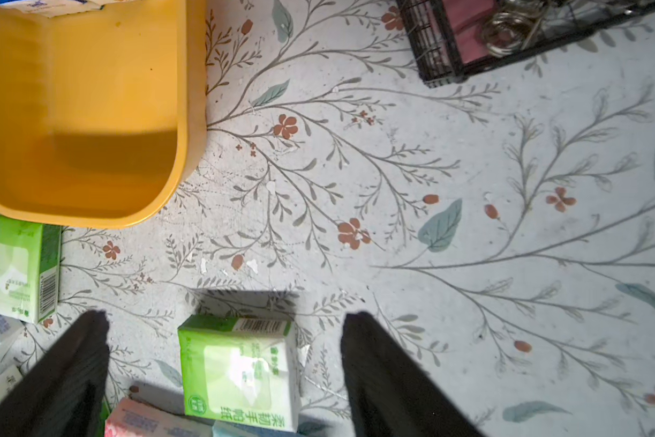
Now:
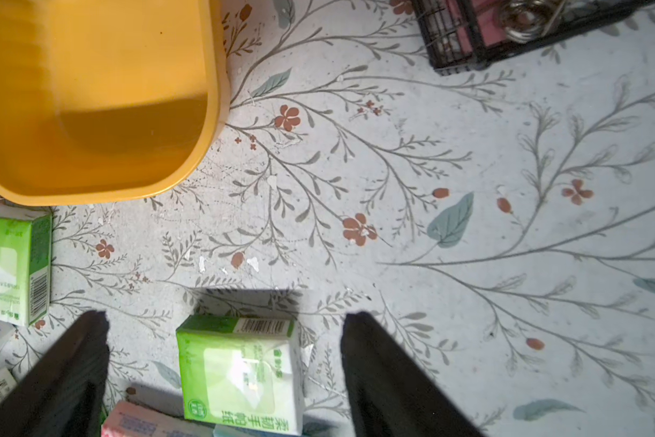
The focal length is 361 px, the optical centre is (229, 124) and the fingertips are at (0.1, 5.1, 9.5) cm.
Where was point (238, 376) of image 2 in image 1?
[236, 374]
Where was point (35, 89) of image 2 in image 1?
[33, 107]
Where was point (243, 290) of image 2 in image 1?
[242, 291]
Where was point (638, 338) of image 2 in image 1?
[621, 342]
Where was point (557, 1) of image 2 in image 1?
[534, 19]
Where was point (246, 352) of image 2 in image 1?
[245, 350]
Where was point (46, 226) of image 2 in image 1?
[56, 228]
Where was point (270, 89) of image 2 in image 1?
[269, 99]
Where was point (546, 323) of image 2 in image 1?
[532, 325]
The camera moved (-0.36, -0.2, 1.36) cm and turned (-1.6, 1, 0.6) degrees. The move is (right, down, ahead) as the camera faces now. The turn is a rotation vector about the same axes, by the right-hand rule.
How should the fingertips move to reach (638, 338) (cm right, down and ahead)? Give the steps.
Match in image 1: (621, 342)
Lens distortion: small
Without the rotation = (621, 342) rotated by (1.6, -1, -0.6) degrees = (604, 321)
Disparity in x = 604 - 638 = -34 px
Pixels from centre = 604 - 229 = 375 px
Depth = (focal length · move right - pixels from centre · move ahead) / disparity = (361 · (-0.36) - 375 · 1.36) / (-34) = (-129.96 - 510) / (-34) = -639.96 / (-34) = 18.8 cm
Right of the camera ≈ 21.4 cm
Down from the camera ≈ 10.4 cm
Offset = (right, down, depth) - fingertips = (21.4, 10.4, 18.8) - (0.1, 5.1, 9.5) = (21.3, 5.3, 9.3) cm
Is that point where the fingertips would close? no
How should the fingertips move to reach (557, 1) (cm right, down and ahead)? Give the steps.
Match in image 1: (534, 19)
Lens distortion: small
Without the rotation = (534, 19) rotated by (1.6, -1, -0.6) degrees = (525, 6)
Disparity in x = 525 - 557 = -32 px
Pixels from centre = 525 - 229 = 296 px
Depth = (focal length · move right - pixels from centre · move ahead) / disparity = (361 · (-0.36) - 296 · 1.36) / (-32) = (-129.96 - 402.56) / (-32) = -532.52 / (-32) = 16.6 cm
Right of the camera ≈ 15.2 cm
Down from the camera ≈ -5.3 cm
Offset = (right, down, depth) - fingertips = (15.2, -5.3, 16.6) - (0.1, 5.1, 9.5) = (15.1, -10.4, 7.1) cm
Is that point where the fingertips would close? no
